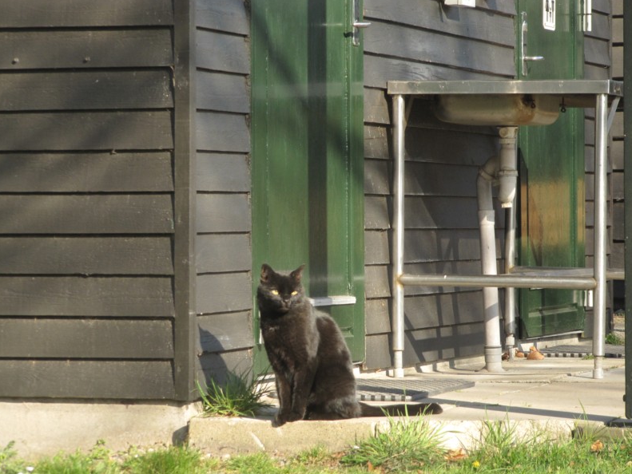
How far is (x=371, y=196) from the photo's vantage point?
13984mm

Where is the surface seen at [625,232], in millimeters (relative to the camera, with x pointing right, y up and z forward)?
(1397, 20, 9766)

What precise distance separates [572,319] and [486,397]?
659 cm

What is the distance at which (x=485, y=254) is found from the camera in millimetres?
14446

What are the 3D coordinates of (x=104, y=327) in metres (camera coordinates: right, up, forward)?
(-1.09, -0.47, 11.12)

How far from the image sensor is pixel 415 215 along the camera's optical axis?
48.2 ft

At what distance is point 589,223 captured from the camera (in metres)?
19.3

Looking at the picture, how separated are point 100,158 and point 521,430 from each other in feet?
8.62

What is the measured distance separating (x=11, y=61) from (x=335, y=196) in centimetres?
279

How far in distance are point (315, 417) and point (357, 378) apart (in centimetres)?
300

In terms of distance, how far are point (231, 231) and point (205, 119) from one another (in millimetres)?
711

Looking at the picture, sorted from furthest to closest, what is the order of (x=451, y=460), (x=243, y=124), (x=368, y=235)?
1. (x=368, y=235)
2. (x=243, y=124)
3. (x=451, y=460)

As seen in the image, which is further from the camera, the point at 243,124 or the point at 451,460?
the point at 243,124

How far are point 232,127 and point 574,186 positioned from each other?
7.42 m

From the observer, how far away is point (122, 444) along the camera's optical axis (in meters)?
11.0

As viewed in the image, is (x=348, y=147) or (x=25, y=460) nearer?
(x=25, y=460)

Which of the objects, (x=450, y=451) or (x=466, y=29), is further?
(x=466, y=29)

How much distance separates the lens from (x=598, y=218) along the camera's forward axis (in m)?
12.7

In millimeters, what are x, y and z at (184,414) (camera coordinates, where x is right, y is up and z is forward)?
(-670, -903, 10977)

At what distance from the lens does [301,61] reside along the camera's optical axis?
1284cm

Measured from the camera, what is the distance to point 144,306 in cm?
1101

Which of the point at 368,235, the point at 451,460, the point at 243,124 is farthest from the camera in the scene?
the point at 368,235

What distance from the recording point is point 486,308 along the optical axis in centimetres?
1459
